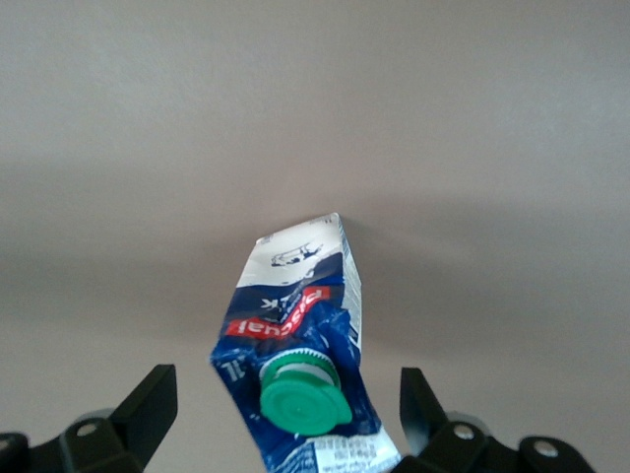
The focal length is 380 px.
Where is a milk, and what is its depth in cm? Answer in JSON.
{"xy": [300, 296], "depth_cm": 18.2}
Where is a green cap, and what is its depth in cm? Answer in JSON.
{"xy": [300, 400], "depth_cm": 13.8}
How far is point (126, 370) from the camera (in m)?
0.364
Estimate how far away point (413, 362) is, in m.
0.360
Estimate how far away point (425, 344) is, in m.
0.356
